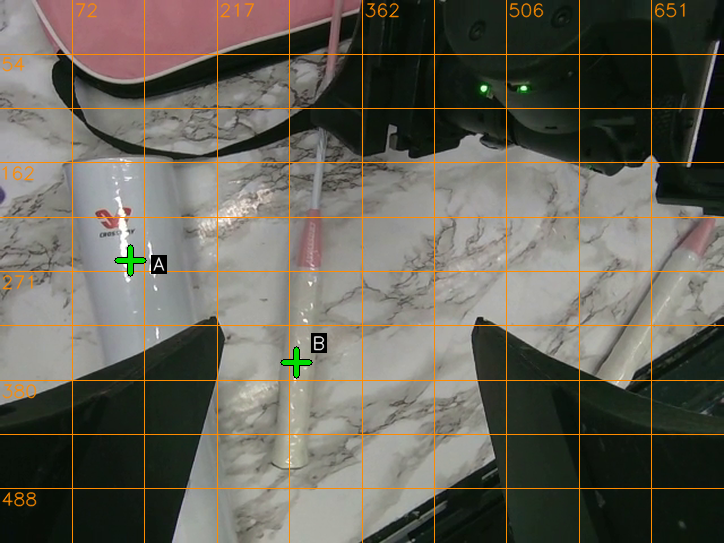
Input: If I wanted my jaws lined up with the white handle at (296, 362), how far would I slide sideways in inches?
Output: left: 1.8 in
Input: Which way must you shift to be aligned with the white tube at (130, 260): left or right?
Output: left
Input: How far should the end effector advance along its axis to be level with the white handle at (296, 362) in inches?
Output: 3.5 in
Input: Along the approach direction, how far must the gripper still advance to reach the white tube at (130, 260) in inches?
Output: 4.1 in
